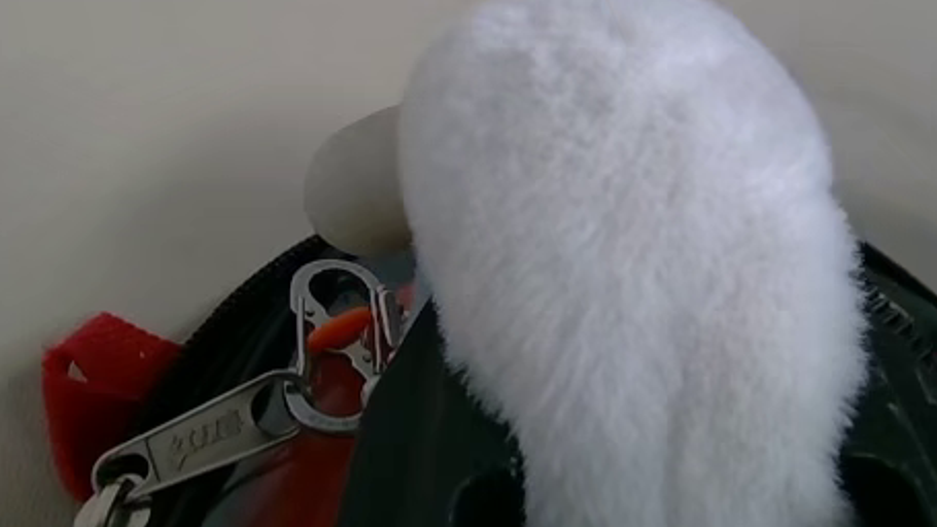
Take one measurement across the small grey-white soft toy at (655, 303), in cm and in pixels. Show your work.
Actual size ≈ 3.5 cm
Opposite edges: (453, 363), (854, 245)
Apparent size = sqrt((854 - 453)^2 + (363 - 245)^2) = 418 px
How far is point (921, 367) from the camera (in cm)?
6.7
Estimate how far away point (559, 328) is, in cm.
6.0
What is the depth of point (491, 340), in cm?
6.2
